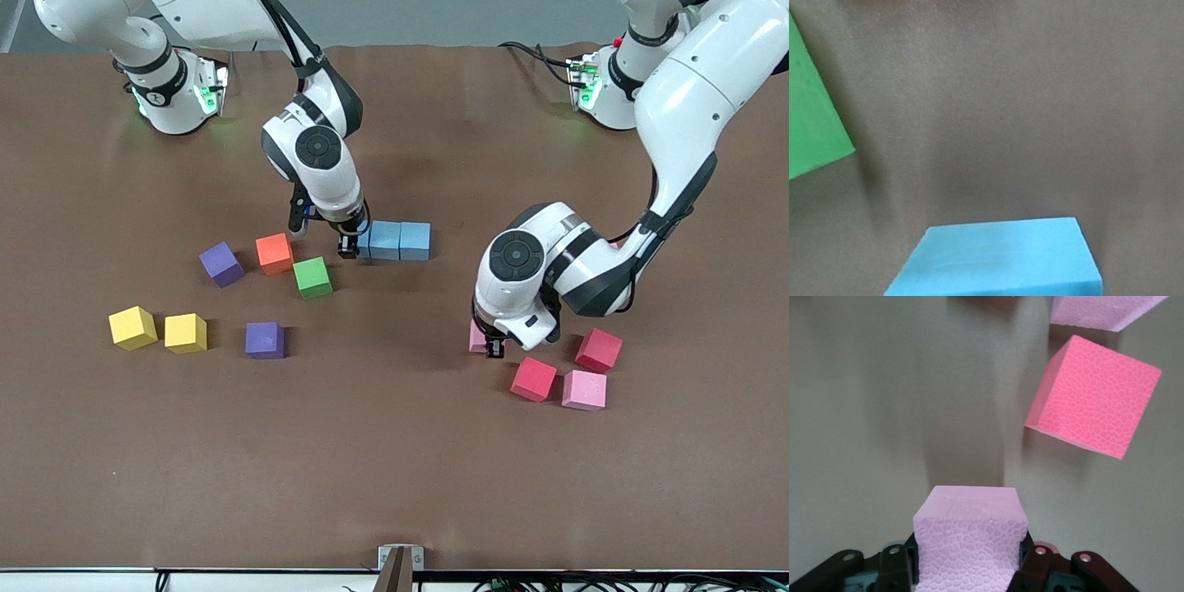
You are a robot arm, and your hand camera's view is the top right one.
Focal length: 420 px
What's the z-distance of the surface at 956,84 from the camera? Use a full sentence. Along the camera's viewing axis, the surface at 956,84 is 6.5in out.
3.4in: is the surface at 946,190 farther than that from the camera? yes
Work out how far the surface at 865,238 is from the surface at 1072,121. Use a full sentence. The estimated distance from the surface at 1072,121 to the surface at 865,238 is 3.8in.
